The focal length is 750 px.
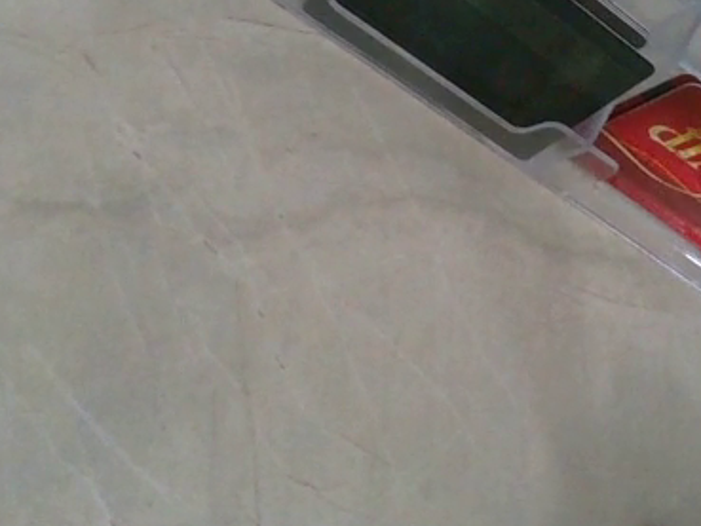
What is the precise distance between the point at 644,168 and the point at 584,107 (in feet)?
0.12

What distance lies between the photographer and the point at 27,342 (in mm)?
198

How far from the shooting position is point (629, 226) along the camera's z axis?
25.4cm

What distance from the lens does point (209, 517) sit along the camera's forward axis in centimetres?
21.6

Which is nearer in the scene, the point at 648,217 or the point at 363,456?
the point at 363,456

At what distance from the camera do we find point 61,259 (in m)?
0.20

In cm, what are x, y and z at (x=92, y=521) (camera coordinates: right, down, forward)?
(-7.0, 6.9, 20.6)

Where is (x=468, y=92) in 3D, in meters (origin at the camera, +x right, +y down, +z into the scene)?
(0.035, -0.051, 0.218)

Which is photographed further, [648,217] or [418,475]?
[648,217]

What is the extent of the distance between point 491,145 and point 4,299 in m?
0.15

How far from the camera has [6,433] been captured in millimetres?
198

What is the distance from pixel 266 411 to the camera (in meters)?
0.22

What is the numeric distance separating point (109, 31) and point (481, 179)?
119 mm

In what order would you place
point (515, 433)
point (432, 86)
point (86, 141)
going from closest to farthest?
point (86, 141), point (432, 86), point (515, 433)

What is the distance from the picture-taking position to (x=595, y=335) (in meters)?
0.25

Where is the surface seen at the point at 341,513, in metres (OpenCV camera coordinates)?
(-0.003, 0.074, 0.228)

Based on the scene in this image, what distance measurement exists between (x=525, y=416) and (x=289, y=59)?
13.5 cm

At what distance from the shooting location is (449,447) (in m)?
0.24

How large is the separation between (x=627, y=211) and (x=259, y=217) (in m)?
0.13

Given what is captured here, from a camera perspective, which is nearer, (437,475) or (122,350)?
(122,350)

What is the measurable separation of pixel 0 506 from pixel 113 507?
28 mm

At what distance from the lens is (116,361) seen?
8.09 inches

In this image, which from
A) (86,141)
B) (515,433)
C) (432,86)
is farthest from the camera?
(515,433)
